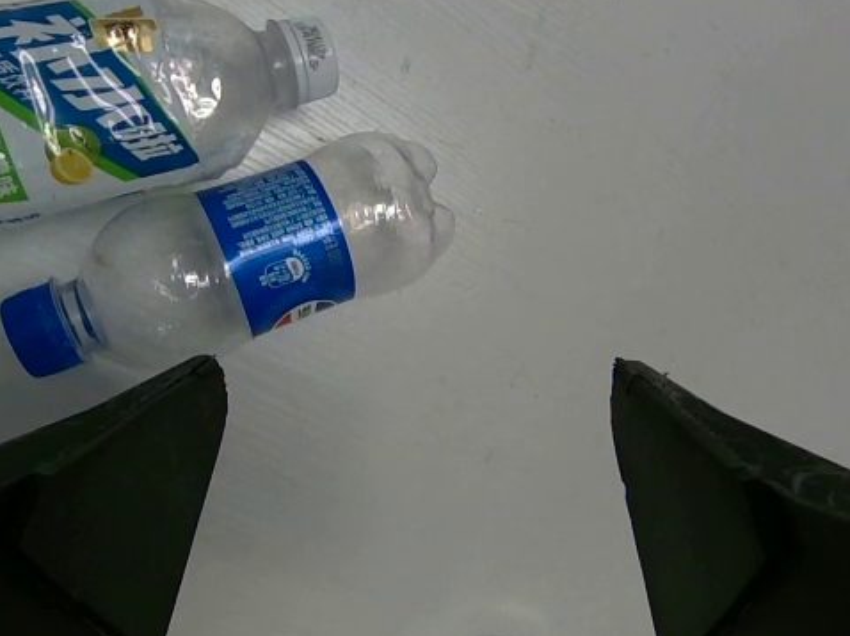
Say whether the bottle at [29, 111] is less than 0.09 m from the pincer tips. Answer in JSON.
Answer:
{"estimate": false}
